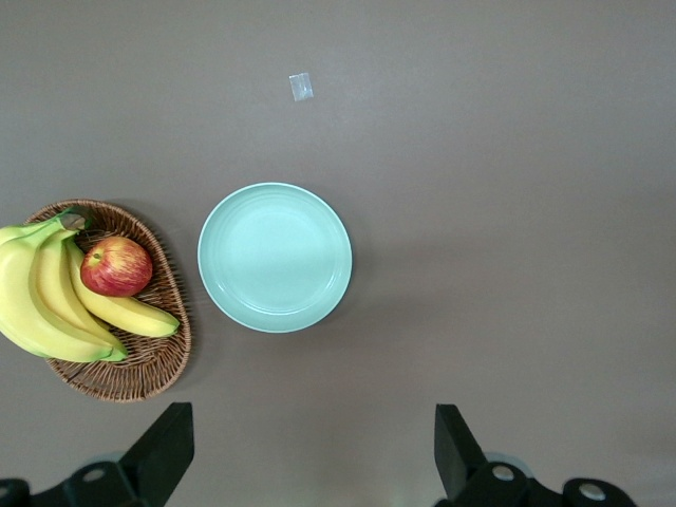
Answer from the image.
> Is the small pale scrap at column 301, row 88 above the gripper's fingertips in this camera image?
yes
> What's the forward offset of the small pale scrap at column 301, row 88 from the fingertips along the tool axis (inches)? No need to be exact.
approximately 14 in
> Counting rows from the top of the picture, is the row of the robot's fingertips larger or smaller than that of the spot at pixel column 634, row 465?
smaller
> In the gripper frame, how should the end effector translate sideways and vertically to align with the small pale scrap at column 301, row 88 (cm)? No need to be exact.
left by 4 cm; up by 24 cm
